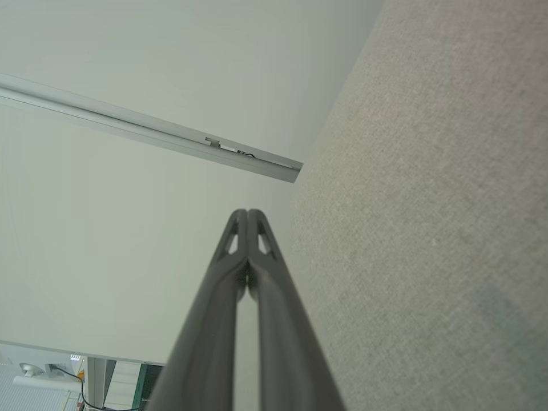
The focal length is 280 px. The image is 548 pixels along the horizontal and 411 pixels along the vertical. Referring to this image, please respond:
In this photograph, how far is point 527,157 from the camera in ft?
0.453

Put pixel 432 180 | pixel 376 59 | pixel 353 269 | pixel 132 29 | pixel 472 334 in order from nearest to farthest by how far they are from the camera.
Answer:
1. pixel 472 334
2. pixel 432 180
3. pixel 353 269
4. pixel 376 59
5. pixel 132 29

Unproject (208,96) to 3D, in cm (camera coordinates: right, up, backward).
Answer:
(-15.0, 24.7, -62.6)

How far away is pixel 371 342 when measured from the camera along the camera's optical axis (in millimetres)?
199

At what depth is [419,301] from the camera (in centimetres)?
17.3

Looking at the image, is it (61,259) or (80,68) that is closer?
(80,68)

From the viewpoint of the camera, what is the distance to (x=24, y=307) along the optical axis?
37.26 inches

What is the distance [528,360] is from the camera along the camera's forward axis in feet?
0.393

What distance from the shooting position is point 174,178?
0.727 m

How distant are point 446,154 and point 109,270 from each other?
3.235ft

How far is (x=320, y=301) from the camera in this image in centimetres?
27.0

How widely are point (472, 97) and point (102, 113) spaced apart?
0.702 meters

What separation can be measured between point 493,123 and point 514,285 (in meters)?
0.085

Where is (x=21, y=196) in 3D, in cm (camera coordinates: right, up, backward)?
(-70.2, 2.4, -71.3)

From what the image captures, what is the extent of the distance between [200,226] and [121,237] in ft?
0.808

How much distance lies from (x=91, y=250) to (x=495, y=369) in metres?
0.970

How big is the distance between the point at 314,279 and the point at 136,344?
1.139 meters

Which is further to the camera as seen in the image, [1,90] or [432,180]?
[1,90]

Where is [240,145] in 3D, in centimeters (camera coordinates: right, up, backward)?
(-8.6, 15.0, -70.0)

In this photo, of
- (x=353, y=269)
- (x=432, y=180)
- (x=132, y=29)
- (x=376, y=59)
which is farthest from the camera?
(x=132, y=29)

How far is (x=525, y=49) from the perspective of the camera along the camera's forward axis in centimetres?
15.0

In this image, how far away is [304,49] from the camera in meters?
0.591

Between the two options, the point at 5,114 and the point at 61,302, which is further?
the point at 61,302
